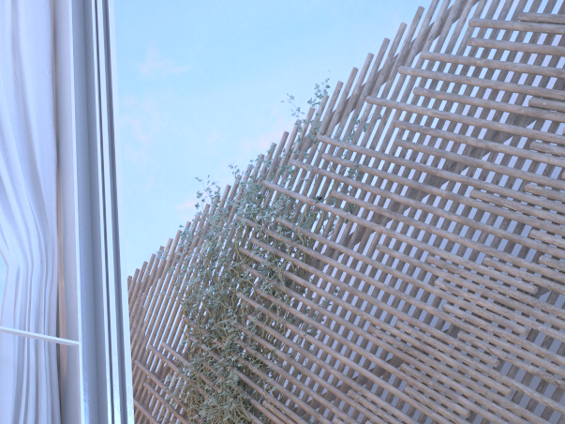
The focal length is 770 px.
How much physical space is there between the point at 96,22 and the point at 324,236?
1.90 meters

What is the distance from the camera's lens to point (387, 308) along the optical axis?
380cm

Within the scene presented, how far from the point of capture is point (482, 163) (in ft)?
12.1

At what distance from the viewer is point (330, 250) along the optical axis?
4.39 meters

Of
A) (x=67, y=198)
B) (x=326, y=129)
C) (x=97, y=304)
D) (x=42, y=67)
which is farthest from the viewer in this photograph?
(x=326, y=129)

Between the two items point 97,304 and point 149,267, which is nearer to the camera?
point 97,304

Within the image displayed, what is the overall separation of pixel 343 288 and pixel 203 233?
1558 millimetres

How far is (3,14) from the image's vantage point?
2.85 m

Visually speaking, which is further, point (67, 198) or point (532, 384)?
point (532, 384)

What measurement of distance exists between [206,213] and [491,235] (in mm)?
1817

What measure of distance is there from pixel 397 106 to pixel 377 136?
0.20 metres

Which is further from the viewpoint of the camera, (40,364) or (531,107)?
(531,107)

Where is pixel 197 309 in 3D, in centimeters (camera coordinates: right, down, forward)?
(-55, 59, 512)

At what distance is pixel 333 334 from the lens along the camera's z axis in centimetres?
403

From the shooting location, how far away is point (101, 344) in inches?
87.5

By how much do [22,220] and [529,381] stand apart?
2.03 meters

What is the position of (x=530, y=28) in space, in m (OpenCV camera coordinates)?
(1.03, -0.70, 3.78)

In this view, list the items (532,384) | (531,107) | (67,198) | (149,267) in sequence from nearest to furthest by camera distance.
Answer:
(67,198) → (531,107) → (532,384) → (149,267)

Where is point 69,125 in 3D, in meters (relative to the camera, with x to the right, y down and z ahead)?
(-0.65, -0.25, 2.60)

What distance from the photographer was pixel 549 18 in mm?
3719

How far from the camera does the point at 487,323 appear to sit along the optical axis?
334 cm

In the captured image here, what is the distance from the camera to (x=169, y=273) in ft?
17.8

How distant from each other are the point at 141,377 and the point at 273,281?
5.60ft
